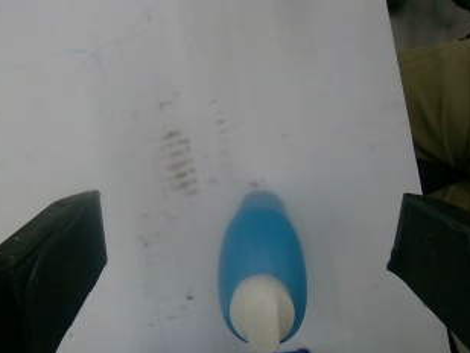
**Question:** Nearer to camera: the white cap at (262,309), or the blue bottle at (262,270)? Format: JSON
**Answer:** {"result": "white cap"}

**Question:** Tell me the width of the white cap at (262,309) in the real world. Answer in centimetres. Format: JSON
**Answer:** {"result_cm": 3}

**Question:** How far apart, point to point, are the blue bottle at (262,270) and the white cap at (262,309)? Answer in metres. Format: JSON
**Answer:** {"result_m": 0.03}

